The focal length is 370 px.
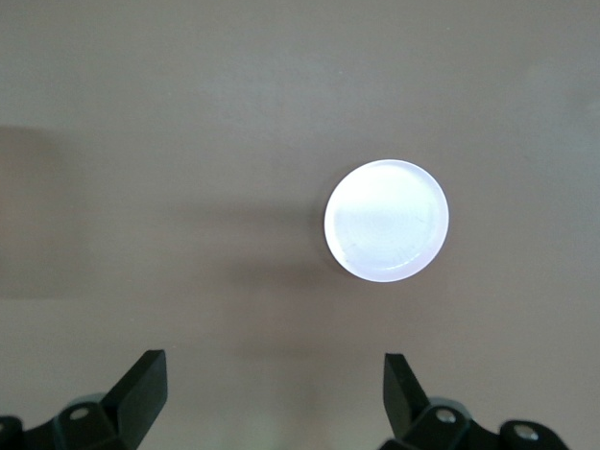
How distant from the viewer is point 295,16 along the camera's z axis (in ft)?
1.658

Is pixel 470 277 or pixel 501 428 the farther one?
pixel 470 277

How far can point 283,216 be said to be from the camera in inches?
22.09

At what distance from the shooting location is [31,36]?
1.651ft

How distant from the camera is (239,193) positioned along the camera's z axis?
0.553 metres

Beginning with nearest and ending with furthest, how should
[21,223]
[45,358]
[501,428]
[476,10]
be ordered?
1. [501,428]
2. [476,10]
3. [21,223]
4. [45,358]

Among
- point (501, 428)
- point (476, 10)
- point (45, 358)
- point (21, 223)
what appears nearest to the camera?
point (501, 428)

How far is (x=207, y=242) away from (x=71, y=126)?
0.827ft

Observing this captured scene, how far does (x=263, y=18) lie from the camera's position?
50.5cm

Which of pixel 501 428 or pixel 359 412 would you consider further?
pixel 359 412

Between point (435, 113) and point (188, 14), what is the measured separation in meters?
0.370

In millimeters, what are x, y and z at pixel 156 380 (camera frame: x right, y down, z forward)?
(-55, 59, 141)

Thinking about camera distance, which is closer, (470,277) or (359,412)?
(470,277)

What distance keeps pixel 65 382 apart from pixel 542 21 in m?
0.912

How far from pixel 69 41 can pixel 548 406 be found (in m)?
0.949

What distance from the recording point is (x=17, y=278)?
571 millimetres

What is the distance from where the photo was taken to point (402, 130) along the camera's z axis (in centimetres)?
53.9

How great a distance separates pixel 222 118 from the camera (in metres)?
0.530

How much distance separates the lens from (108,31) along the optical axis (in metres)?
0.504

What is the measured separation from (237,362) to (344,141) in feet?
1.283

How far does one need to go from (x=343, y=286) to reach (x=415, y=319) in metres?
0.133

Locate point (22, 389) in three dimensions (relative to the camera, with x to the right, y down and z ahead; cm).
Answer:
(-45.7, 27.1, 60.9)

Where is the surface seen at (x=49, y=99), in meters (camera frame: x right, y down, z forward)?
(-0.351, -0.176, 0.520)
